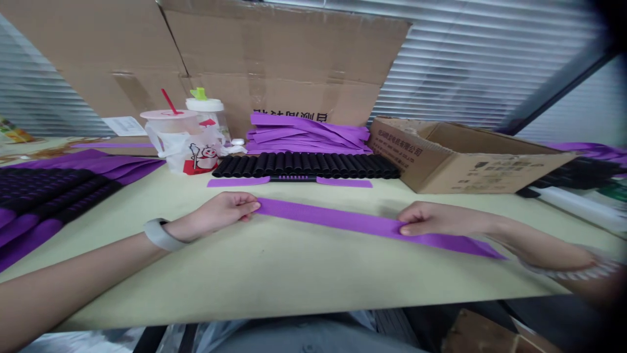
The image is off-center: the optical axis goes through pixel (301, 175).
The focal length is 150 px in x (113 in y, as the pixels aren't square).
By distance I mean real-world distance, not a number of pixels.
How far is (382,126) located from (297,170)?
0.36m

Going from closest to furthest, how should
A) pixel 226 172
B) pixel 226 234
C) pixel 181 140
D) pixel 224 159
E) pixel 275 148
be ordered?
1. pixel 226 234
2. pixel 181 140
3. pixel 226 172
4. pixel 224 159
5. pixel 275 148

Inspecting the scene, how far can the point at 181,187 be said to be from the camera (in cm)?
34.2

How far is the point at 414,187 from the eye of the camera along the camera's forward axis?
38.8cm

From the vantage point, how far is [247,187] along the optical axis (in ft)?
1.17

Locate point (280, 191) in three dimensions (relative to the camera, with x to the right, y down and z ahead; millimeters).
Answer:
(-47, 47, 350)

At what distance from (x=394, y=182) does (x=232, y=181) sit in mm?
420

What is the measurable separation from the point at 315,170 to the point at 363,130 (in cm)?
31.8

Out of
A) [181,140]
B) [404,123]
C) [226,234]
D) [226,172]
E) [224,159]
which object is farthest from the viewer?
[404,123]

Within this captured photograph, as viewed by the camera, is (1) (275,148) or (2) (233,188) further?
(1) (275,148)

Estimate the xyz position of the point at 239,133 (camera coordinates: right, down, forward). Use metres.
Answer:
(-0.232, -0.210, 0.577)

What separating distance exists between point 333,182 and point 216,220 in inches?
10.90

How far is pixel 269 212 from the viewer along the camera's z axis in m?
0.27

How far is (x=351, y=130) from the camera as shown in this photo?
530 millimetres

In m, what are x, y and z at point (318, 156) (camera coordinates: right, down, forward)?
(0.051, -0.076, 0.455)

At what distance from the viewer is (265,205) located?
27.4 cm

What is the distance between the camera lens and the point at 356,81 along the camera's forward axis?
466 mm

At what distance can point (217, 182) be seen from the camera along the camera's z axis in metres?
0.37

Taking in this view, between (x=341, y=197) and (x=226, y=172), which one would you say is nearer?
(x=341, y=197)

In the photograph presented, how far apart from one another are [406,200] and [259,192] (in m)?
0.33

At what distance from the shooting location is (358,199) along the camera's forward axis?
0.34 metres

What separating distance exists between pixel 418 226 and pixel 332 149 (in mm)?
390
